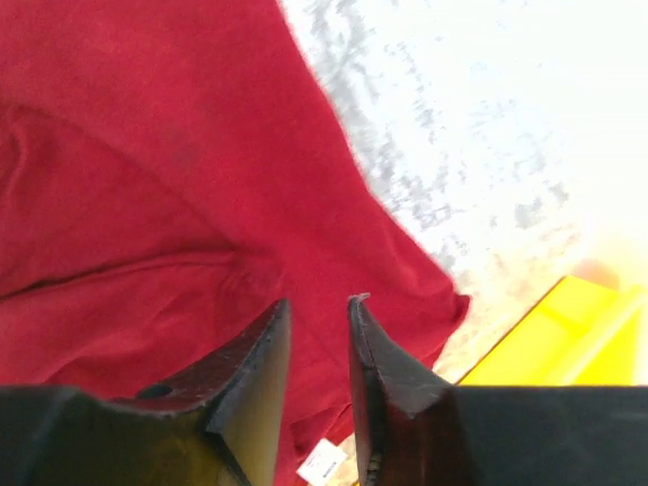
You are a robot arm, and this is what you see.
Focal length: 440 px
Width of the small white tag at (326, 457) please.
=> ~2.7 cm
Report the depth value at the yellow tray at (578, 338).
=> ~33.4 cm
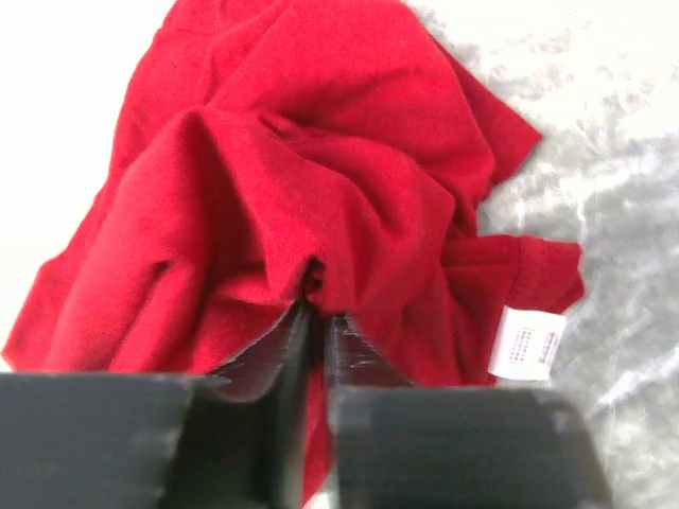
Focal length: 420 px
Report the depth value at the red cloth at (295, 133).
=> ~16.8 cm
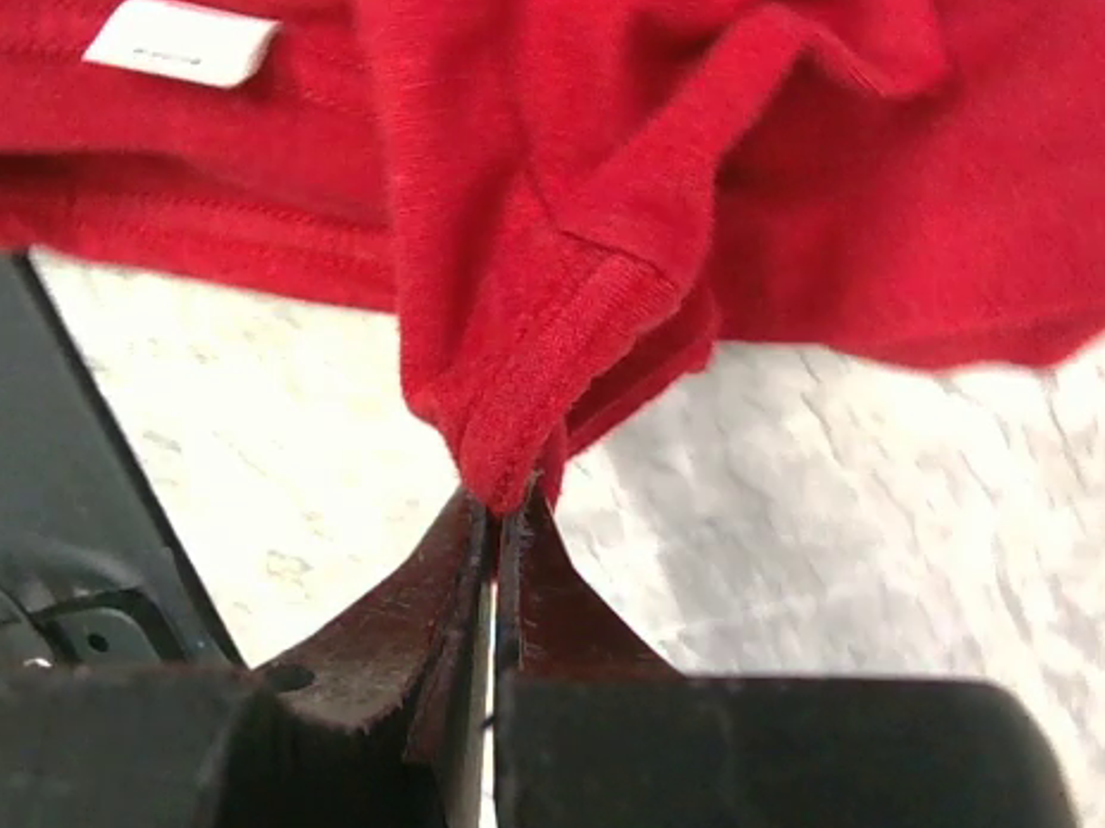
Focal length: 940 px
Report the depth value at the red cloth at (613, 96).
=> ~15.7 cm
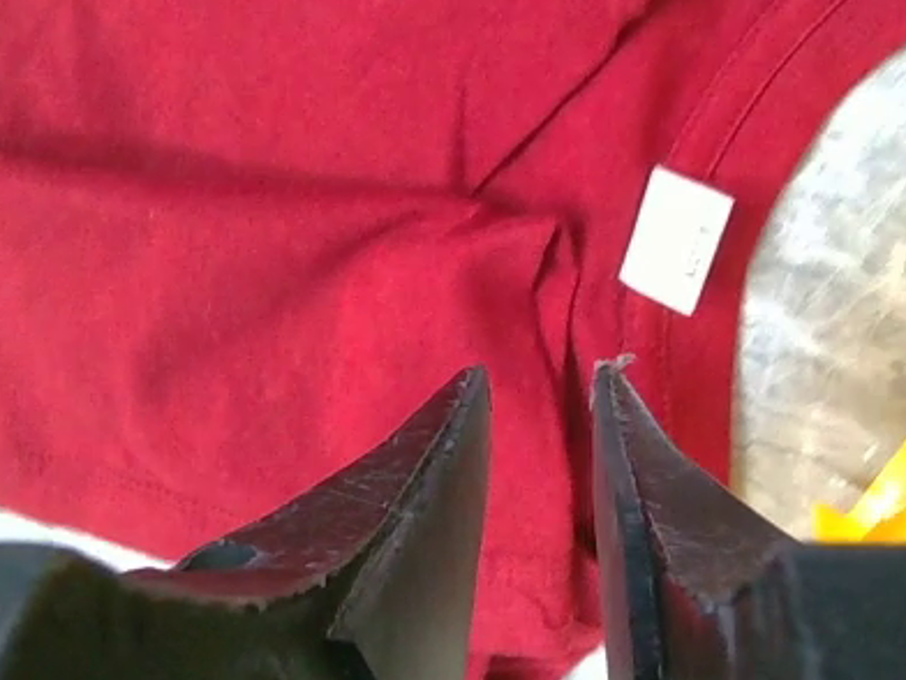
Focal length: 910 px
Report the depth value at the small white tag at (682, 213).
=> ~19.4 cm
